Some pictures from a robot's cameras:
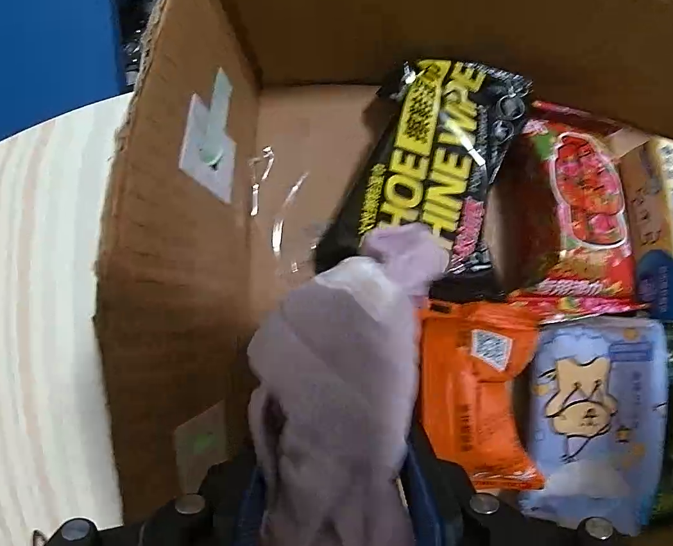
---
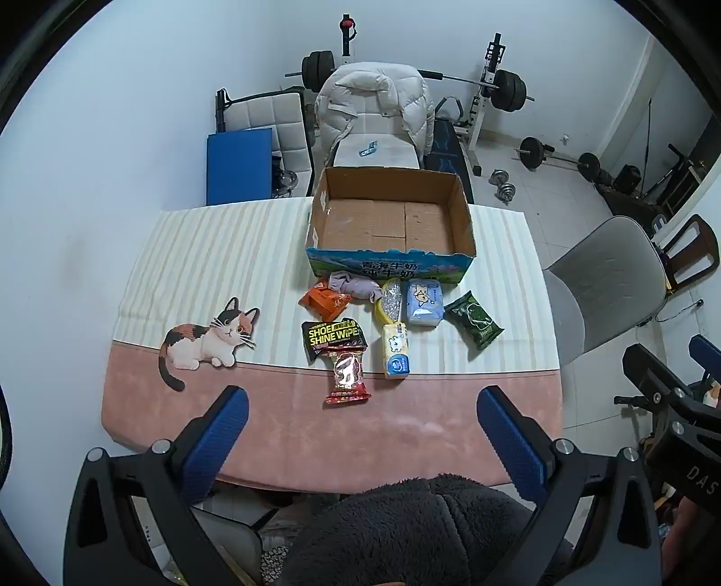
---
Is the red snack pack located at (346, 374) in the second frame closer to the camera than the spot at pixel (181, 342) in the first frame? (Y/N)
N

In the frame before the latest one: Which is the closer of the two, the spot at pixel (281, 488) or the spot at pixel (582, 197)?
spot at pixel (281, 488)

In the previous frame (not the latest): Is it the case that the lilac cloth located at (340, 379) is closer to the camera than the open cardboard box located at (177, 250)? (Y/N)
Y

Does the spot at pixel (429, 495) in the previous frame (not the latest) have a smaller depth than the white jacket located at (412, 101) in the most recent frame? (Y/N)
Y

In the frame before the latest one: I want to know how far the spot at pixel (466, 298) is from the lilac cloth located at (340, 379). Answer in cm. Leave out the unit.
8.5

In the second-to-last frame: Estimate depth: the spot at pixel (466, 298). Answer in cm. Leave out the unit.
15.3

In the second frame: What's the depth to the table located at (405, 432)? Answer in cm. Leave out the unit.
47.5

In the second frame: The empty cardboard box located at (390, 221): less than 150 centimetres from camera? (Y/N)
Y

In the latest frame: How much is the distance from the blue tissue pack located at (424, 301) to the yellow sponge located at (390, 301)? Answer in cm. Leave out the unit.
6.8

